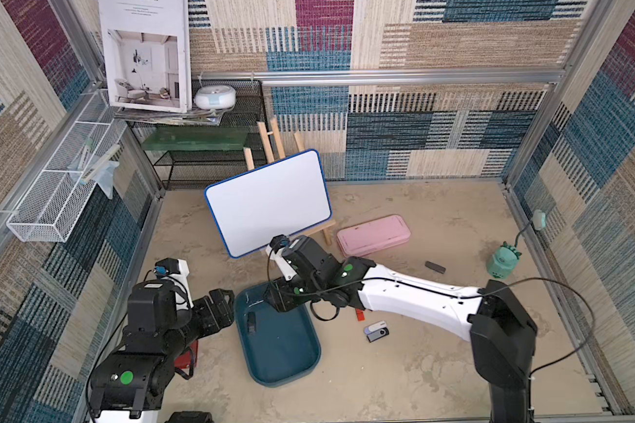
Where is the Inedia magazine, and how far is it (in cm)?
(146, 15), 77.2 cm
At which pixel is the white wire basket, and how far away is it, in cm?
(48, 210), 71.5 cm
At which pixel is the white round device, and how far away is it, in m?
(212, 96), 0.888 m
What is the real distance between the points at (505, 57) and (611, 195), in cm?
42.0
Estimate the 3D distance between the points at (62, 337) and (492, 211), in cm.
118.9
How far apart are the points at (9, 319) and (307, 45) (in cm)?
84.8
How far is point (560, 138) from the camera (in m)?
1.020
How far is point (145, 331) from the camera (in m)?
0.498
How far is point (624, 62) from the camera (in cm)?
79.6
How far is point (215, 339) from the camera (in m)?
0.906
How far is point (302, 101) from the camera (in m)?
1.043
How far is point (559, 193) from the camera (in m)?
1.026
